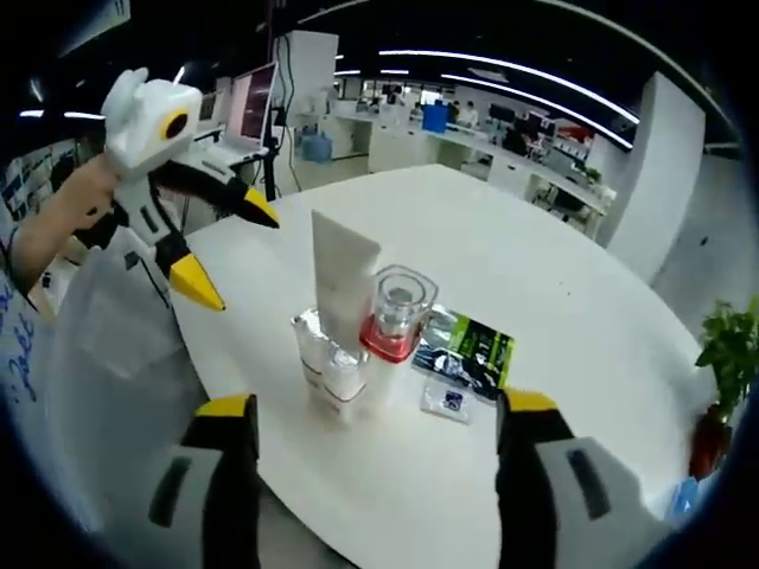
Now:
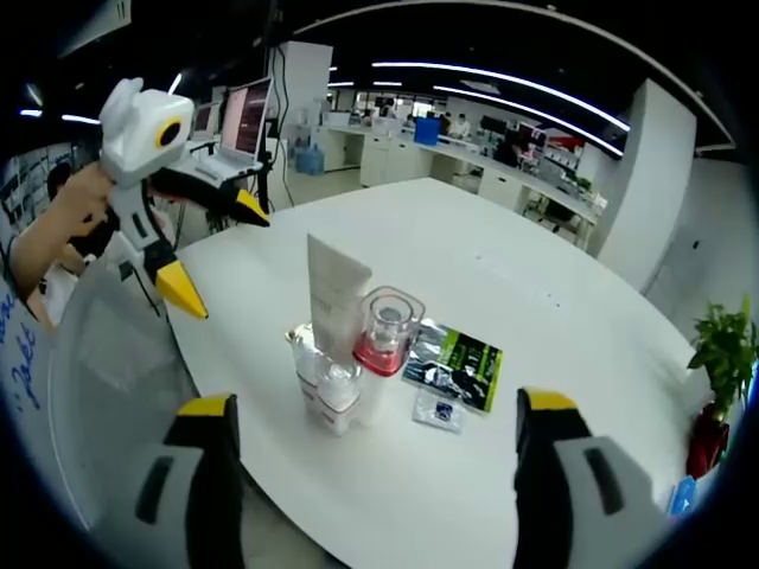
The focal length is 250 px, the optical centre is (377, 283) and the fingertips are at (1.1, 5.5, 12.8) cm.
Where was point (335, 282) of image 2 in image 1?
[341, 261]
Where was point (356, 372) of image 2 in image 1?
[363, 358]
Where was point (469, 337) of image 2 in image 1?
[479, 323]
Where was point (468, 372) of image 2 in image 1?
[479, 360]
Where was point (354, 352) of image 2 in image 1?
[361, 337]
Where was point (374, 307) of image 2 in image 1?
[383, 287]
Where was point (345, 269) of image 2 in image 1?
[352, 246]
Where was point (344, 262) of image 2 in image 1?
[351, 239]
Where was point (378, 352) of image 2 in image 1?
[387, 337]
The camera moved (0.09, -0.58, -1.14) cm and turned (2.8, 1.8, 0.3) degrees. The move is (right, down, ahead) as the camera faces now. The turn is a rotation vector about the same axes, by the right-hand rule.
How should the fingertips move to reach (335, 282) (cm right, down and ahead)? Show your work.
Same point in image 1: (341, 261)
Lens distortion: small
Without the rotation = (341, 261) rotated by (-2.8, -1.8, -0.3) degrees = (333, 273)
Shift in y = 273 − 282 = -9 px, too small to triangulate
Estimated depth ≈ 17.0 cm
Right of the camera = (x − centre x) × depth / focal length = (335 − 377) × 17.0 / 250 = -2.9 cm
Down from the camera = (y − centre y) × depth / focal length = (282 − 283) × 17.0 / 250 = -0.1 cm
Offset = (right, down, depth) − fingertips = (-2.9, -0.1, 17.0) − (1.1, 5.5, 12.8) = (-4.0, -5.6, 4.2) cm
Would the fingertips close on that exact spot? no
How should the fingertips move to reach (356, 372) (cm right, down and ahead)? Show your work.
Same point in image 1: (363, 358)
Lens distortion: small
Without the rotation = (363, 358) rotated by (-2.8, -1.8, -0.3) degrees = (355, 372)
Shift in x = 355 − 356 = -1 px, too small to triangulate
Estimated depth ≈ 16.9 cm
Right of the camera ≈ -1.5 cm
Down from the camera ≈ 6.4 cm
Offset = (right, down, depth) − fingertips = (-1.5, 6.4, 16.9) − (1.1, 5.5, 12.8) = (-2.6, 0.9, 4.1) cm
Would the fingertips close on that exact spot? no
